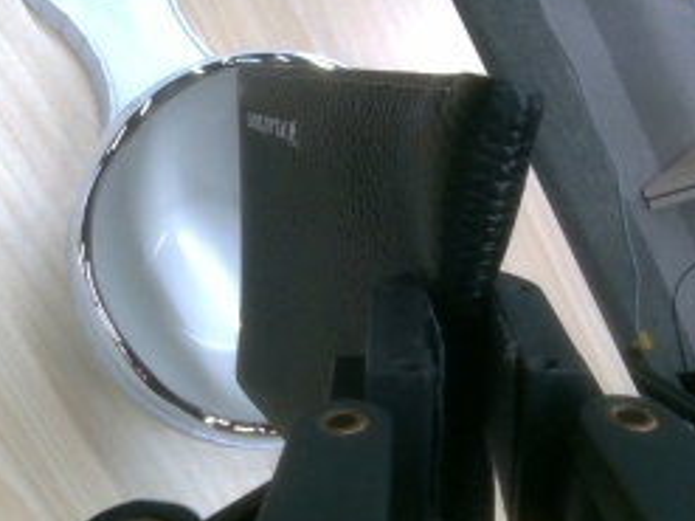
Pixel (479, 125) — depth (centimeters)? Depth: 8.7 cm.
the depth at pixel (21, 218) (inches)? Close to 9.7 in.
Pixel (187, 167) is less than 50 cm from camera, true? Yes
